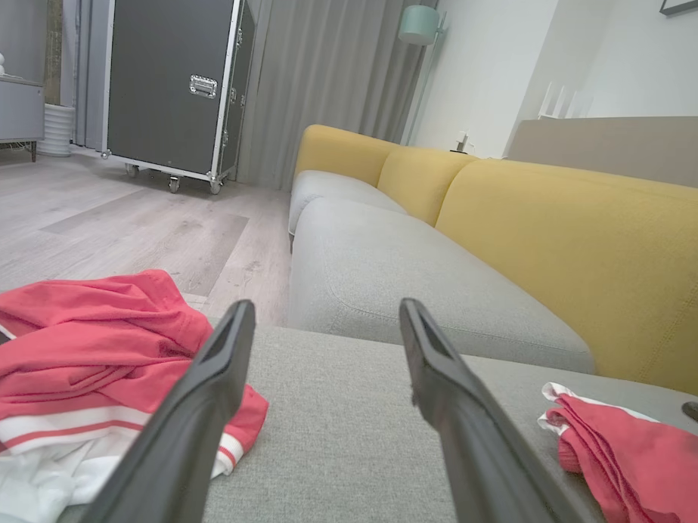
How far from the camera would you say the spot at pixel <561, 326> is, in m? 0.793 m
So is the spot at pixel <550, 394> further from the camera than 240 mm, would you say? Yes
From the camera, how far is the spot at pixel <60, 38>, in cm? 241.6 cm
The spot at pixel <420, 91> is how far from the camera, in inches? 130.5 in
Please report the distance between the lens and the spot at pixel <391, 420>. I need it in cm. 29.6 cm
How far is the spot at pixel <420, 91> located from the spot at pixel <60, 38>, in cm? 275.0 cm
